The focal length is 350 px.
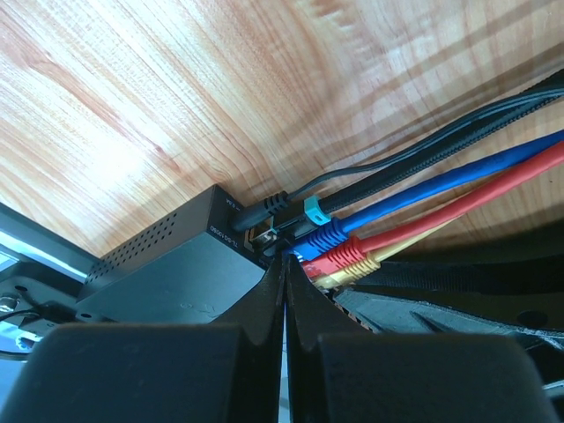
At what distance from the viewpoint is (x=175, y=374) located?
0.097ft

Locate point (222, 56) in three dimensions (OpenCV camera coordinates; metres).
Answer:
(-0.020, -0.048, 0.103)

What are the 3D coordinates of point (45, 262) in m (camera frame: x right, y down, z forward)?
(-0.135, 0.027, 0.189)

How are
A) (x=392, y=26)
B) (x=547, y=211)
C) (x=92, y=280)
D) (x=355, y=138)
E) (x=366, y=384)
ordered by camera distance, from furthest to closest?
(x=92, y=280) → (x=547, y=211) → (x=355, y=138) → (x=392, y=26) → (x=366, y=384)

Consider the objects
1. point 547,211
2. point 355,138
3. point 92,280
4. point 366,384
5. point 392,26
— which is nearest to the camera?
point 366,384

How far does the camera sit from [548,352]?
0.133 metres

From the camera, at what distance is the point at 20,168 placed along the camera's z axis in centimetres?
13.8

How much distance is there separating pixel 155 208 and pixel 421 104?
0.386 feet

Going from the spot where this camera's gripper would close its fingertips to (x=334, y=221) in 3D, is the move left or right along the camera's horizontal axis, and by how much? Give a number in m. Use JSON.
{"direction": "right", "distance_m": 0.020}

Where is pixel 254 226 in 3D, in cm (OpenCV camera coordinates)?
(-1.4, 0.5, 14.0)

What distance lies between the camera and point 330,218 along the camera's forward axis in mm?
142

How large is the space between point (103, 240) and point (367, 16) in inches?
6.17

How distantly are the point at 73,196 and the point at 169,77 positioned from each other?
0.079 m

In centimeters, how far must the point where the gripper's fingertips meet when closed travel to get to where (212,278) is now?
3.3

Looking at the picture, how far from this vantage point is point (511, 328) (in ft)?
0.417

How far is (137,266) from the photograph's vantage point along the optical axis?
15.2 centimetres

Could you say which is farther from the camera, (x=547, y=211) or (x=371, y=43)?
(x=547, y=211)

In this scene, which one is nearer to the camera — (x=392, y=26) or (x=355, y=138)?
(x=392, y=26)

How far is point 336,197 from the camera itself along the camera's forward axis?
13.3 centimetres

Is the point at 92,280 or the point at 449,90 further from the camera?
the point at 92,280

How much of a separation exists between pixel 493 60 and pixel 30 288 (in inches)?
9.90

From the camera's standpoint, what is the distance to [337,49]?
0.333ft

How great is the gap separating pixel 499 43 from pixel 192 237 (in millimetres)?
119

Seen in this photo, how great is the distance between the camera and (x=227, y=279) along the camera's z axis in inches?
5.92

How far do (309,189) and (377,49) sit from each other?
0.060 meters

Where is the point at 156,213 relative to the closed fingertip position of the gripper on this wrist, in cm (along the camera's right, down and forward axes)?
(-6.0, -2.1, 0.9)

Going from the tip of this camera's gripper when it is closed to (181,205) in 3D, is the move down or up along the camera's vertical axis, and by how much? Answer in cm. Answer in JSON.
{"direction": "up", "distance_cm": 2.4}
